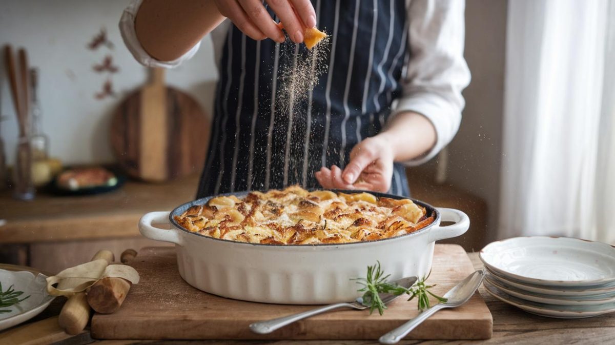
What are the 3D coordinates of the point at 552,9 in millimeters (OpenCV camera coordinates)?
(838, -557, 2016)

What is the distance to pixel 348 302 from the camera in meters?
0.86

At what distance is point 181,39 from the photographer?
1210mm

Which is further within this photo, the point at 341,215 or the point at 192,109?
the point at 192,109

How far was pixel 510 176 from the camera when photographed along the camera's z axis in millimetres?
2287

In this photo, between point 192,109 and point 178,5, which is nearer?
point 178,5

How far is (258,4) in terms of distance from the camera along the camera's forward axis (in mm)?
944

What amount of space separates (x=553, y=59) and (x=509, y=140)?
1.08ft

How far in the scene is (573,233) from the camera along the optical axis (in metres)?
2.22

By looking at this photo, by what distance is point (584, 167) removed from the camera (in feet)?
7.02

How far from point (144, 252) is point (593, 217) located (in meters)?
1.67

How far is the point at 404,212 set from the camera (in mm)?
1018

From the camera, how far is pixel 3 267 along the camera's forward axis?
1.01 meters

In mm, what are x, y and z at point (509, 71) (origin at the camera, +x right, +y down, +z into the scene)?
(741, -370, 2162)

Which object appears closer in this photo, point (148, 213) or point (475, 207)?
point (148, 213)

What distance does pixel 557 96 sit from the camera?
7.02 ft

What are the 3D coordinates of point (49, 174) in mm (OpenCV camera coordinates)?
(-1054, 8, 2408)

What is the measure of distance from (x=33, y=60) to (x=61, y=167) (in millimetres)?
464

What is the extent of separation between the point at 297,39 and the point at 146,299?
477 millimetres

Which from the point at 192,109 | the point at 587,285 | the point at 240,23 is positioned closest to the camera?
the point at 587,285

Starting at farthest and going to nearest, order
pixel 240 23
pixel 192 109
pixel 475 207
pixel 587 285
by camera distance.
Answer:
pixel 192 109 → pixel 475 207 → pixel 240 23 → pixel 587 285

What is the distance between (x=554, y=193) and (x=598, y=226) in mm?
207

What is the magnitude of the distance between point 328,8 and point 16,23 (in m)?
1.64
